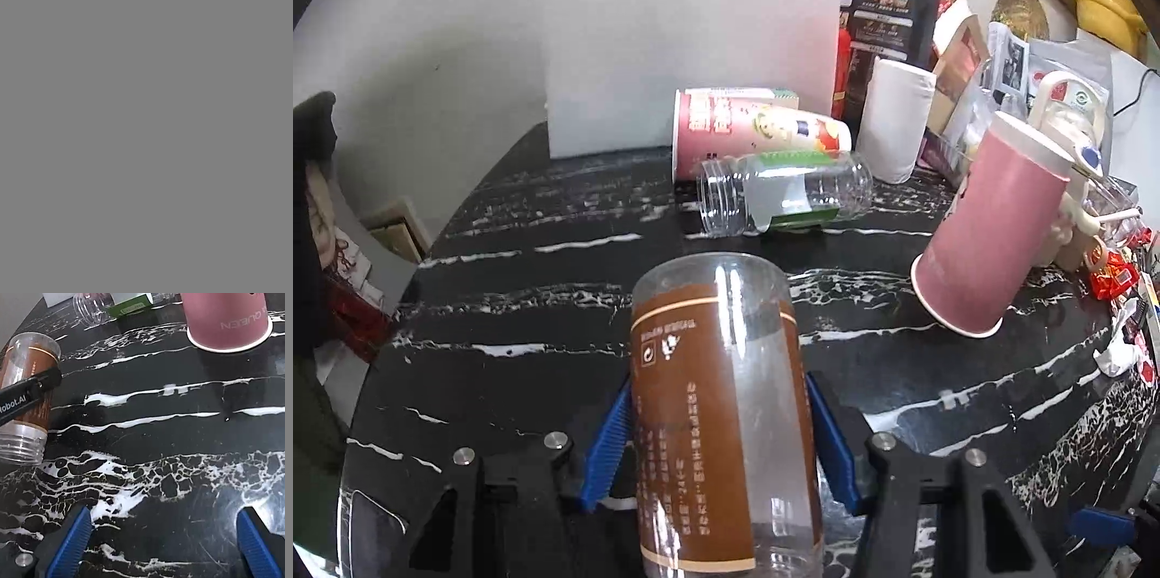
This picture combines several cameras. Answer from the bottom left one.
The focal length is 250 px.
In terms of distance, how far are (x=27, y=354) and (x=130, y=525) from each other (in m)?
0.171

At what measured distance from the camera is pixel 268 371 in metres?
0.181

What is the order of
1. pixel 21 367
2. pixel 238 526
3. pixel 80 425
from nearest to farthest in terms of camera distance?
1. pixel 238 526
2. pixel 21 367
3. pixel 80 425

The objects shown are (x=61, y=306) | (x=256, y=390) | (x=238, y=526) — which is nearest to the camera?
(x=238, y=526)

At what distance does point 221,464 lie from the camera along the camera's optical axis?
0.158m

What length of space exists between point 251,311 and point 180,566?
0.660 feet

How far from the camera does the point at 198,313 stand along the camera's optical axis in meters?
0.194

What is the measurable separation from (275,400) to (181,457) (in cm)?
8.3

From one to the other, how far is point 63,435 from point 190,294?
175 mm

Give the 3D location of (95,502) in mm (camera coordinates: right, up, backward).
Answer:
(-36, -51, -182)

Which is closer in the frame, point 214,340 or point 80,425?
point 214,340

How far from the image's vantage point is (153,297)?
0.285m

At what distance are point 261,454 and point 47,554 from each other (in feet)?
0.450

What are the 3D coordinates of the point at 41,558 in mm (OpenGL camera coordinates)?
(-38, -45, -79)

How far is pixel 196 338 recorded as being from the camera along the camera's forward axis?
0.738 feet

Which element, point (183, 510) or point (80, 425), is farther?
point (80, 425)

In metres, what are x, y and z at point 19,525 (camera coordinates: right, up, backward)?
(-0.116, -0.082, -0.201)

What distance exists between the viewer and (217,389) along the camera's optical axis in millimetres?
192

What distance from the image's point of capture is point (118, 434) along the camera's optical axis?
0.208 metres

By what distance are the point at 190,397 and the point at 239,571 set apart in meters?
0.136

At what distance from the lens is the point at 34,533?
190 mm

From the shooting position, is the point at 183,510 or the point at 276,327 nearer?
the point at 183,510

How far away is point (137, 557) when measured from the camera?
14.8cm
